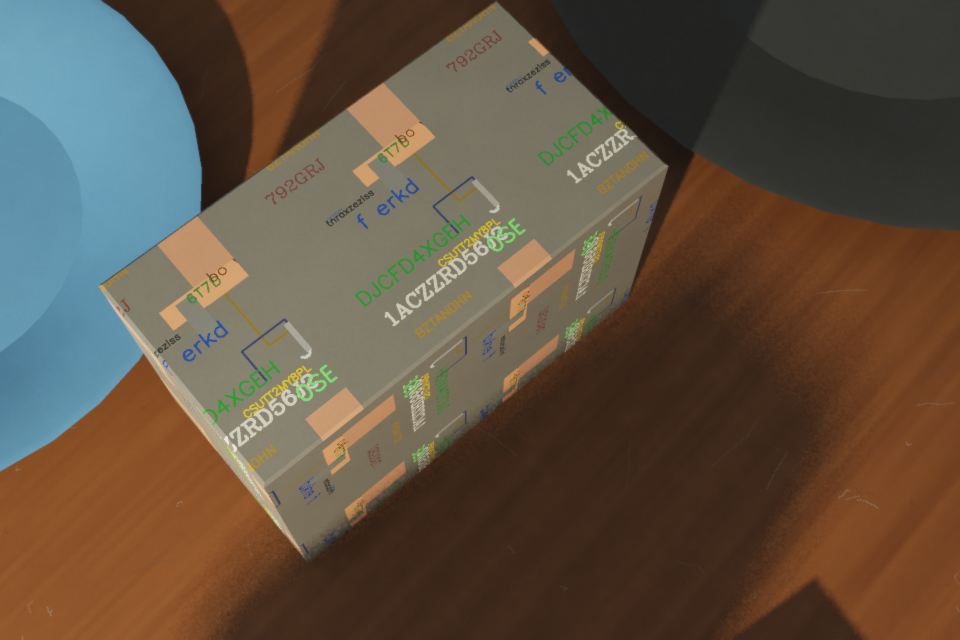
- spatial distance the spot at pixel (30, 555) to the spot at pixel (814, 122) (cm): 26.1
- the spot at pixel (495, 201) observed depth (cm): 29.5
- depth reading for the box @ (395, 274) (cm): 28.8
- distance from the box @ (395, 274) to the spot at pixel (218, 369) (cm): 4.5
